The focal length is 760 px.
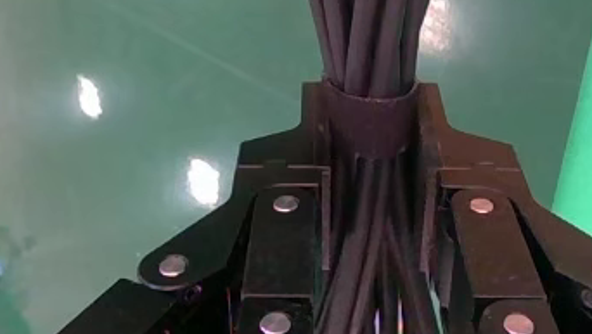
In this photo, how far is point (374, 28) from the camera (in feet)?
0.46

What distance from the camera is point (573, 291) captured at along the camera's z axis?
108mm

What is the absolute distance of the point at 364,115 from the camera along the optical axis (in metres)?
0.14

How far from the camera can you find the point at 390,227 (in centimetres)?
15.7

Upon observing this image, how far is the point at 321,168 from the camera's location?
0.449ft

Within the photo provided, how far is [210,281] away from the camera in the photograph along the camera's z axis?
112 mm
